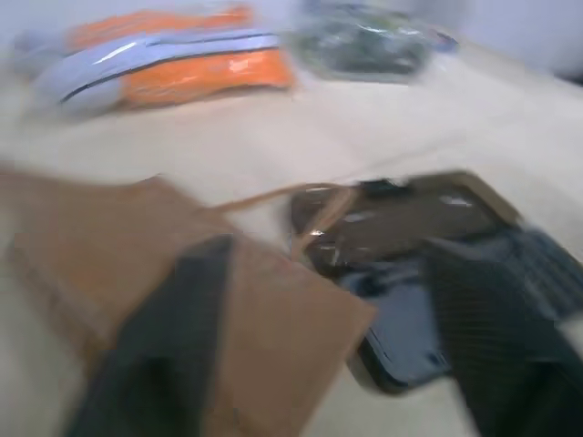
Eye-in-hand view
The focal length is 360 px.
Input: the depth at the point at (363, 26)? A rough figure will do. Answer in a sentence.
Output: The distance from the camera to the point at (363, 26) is 496 mm.
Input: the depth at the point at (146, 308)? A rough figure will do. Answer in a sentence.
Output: The distance from the camera to the point at (146, 308) is 69 mm.
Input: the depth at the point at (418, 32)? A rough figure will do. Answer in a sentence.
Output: The distance from the camera to the point at (418, 32) is 509 mm.
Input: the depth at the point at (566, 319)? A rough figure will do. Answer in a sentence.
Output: The distance from the camera to the point at (566, 319) is 241 mm.
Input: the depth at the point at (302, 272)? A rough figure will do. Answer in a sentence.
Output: The distance from the camera to the point at (302, 272) is 234 mm.
